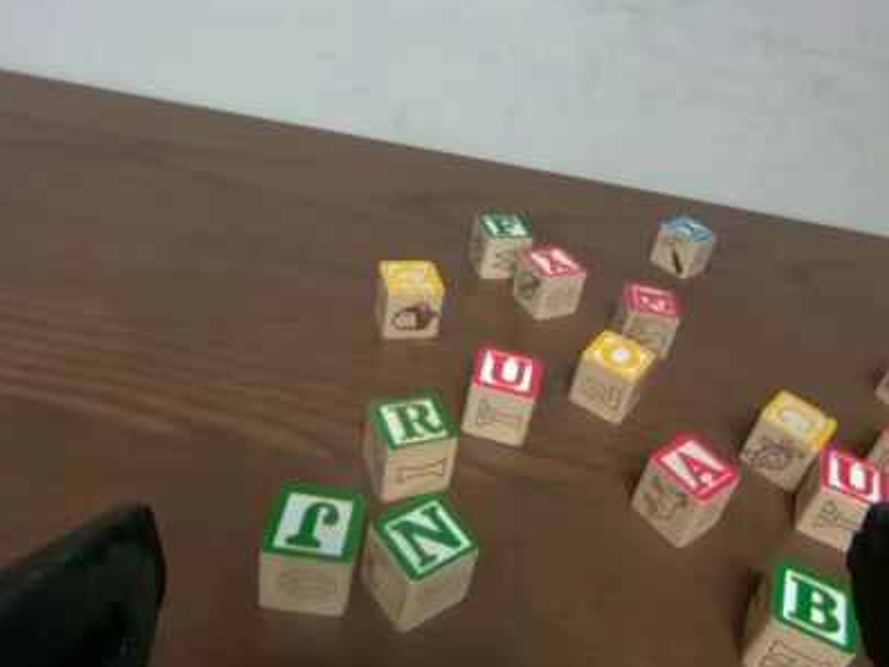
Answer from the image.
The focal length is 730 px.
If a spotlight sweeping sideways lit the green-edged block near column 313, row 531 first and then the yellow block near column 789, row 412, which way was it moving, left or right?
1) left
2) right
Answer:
2
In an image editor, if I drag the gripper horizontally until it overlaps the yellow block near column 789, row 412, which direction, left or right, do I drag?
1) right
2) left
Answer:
1
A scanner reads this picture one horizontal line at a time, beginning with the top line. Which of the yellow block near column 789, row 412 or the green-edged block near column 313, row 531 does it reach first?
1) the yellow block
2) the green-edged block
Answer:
1
